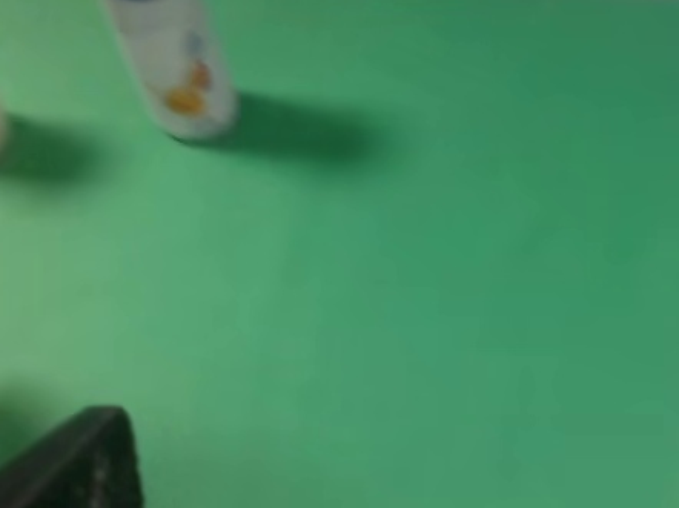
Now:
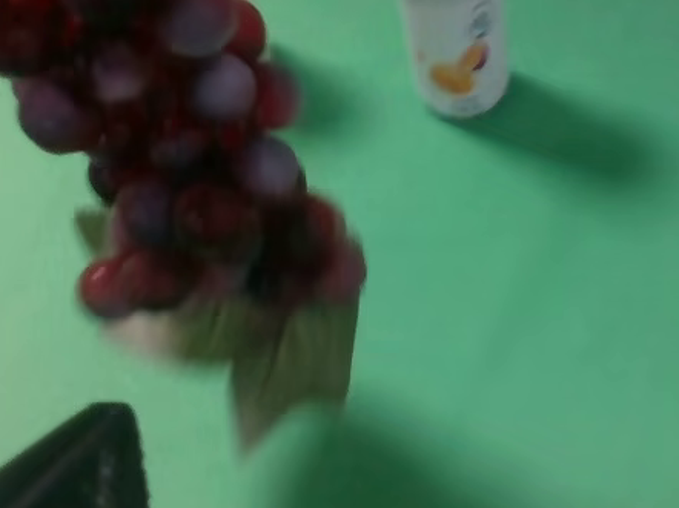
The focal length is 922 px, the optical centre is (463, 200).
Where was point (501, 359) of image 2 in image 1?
[276, 319]
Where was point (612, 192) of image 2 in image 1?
[345, 168]
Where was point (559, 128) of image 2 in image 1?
[291, 128]
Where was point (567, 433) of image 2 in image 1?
[343, 359]
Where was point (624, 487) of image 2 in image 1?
[398, 385]
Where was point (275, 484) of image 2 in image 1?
hidden
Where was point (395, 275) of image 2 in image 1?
[166, 277]
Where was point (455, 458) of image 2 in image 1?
[250, 405]
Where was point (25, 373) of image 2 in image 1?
out of view
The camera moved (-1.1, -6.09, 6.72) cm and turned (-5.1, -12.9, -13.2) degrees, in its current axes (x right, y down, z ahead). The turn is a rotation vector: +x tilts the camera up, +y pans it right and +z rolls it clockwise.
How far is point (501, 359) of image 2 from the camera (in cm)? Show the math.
Same point in image 1: (276, 319)
Lens distortion: small
With the camera's turn undone = (276, 319) rotated by (5.1, 12.9, 13.2) degrees = (473, 214)
Parallax in y = 214 − 359 = -145 px
Pixels from centre = 214 − 200 = 14 px
Depth = (focal length × move down − pixels from centre × move ahead) / parallax = (922 × (-6.09) − 14 × 6.72) / (-145) = (-5614.98 − 94.08) / (-145) = -5709.06 / (-145) = 39.4 cm
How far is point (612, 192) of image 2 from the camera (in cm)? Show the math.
Same point in image 1: (345, 168)
Lens distortion: small
With the camera's turn undone = (345, 168) rotated by (5.1, 12.9, 13.2) degrees = (572, 84)
Parallax in y = 84 − 192 = -108 px
Pixels from centre = 84 − 200 = -116 px
Depth = (focal length × move down − pixels from centre × move ahead) / parallax = (922 × (-6.09) − (-116) × 6.72) / (-108) = (-5614.98 − (-779.52)) / (-108) = -4835.46 / (-108) = 44.8 cm
